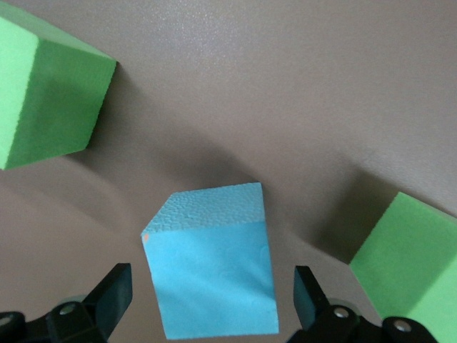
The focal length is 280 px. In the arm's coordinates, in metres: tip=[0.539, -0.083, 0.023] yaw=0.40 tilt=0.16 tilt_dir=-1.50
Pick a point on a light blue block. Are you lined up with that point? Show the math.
Light blue block: at (211, 264)
Where the gripper would land: (213, 279)
Error right in the image ≈ 0.003 m
Error up in the image ≈ 0.028 m
Image right, in the arm's axes = (cos(yaw), sin(yaw)) = (cos(0.40), sin(0.40)) = (0.921, 0.389)
Image up, in the arm's axes = (-sin(yaw), cos(yaw)) = (-0.389, 0.921)
Move = error right × image right + error up × image up = 0.003 × (0.921, 0.389) + 0.028 × (-0.389, 0.921) = (-0.008, 0.027) m
Goal = tip + move = (0.539, -0.083) + (-0.008, 0.027) = (0.531, -0.056) m
Distance to move = √((-0.008)² + 0.027²) = 0.028 m
Lined up (within 0.02 m)? 0.028 ≥ 0.02, so no
